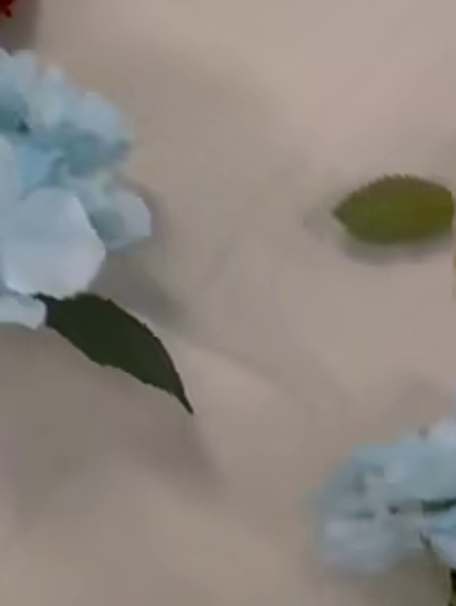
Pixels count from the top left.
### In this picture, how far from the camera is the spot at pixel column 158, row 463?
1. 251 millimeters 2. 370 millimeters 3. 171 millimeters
2

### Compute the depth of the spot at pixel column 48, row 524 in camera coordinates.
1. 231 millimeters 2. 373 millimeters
2

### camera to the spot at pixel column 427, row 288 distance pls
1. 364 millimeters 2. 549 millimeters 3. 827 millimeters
1

